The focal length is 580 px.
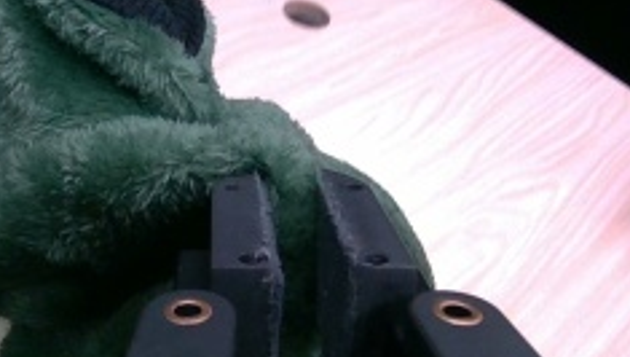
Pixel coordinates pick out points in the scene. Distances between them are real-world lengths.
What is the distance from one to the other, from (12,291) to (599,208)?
0.50 metres

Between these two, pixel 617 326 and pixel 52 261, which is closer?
pixel 52 261

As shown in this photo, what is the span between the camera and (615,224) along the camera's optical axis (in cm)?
51.2

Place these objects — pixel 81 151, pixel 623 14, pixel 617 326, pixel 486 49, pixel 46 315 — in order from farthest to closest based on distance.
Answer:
pixel 623 14 > pixel 486 49 > pixel 617 326 > pixel 46 315 > pixel 81 151

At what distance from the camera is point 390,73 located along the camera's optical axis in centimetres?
56.5

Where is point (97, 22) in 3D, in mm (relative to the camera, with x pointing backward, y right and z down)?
(-113, -44, -32)

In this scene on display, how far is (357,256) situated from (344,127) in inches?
16.45

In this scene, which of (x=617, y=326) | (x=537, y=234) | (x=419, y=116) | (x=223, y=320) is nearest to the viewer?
(x=223, y=320)

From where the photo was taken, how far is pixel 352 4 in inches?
24.81

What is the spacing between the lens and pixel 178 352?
0.06 m

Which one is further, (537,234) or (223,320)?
(537,234)

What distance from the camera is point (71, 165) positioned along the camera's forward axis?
3.68 inches

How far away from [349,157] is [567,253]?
0.591ft

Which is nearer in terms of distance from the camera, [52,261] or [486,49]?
[52,261]

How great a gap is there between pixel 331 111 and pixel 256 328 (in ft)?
1.43

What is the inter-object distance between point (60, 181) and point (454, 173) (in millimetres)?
431

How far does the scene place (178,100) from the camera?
0.12 meters

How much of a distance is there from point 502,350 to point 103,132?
0.07 metres

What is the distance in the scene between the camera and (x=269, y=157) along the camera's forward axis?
10.6cm

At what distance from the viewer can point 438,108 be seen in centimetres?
55.0

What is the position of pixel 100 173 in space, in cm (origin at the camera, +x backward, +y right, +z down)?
(-9.5, -3.6, -0.1)

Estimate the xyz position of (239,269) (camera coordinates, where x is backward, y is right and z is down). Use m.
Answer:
(-0.075, -0.010, 0.012)

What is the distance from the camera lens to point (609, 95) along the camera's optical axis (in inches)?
25.47
